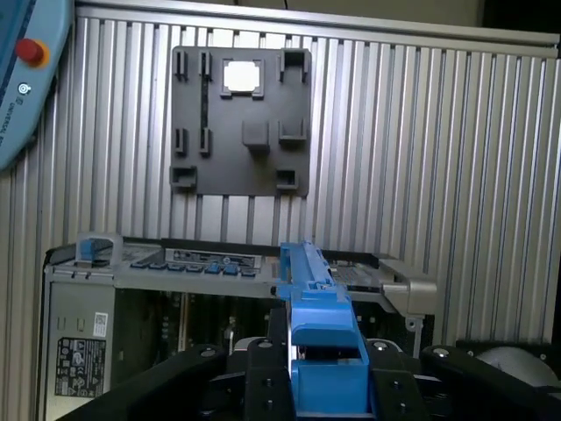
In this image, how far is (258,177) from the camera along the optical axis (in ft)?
1.703

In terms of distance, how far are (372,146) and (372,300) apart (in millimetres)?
253

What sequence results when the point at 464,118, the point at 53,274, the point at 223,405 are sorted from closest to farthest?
the point at 223,405, the point at 53,274, the point at 464,118

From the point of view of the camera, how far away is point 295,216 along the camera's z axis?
53.0 cm

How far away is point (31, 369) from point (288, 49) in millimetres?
620

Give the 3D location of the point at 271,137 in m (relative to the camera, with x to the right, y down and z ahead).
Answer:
(-0.013, -0.116, 0.517)

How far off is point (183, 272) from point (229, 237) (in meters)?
0.155

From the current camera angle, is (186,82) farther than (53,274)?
Yes

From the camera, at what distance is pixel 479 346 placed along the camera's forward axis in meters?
0.550

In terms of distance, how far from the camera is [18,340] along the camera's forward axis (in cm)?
52.5

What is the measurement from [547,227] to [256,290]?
491mm

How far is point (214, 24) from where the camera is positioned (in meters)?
0.518

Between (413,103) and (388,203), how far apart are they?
0.525ft

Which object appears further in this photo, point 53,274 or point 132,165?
point 132,165

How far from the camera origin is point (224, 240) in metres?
0.526

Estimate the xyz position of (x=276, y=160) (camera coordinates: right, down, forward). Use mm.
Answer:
(-5, -83, 519)

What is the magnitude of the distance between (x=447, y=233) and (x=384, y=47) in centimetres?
30.6

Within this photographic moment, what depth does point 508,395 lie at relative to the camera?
91 millimetres

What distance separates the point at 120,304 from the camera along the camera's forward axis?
0.377 metres

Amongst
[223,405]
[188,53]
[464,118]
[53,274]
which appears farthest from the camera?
[464,118]

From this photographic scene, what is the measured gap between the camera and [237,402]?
0.105m

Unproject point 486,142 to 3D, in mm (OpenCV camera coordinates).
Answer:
(324, -115, 540)

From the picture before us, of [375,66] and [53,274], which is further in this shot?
[375,66]
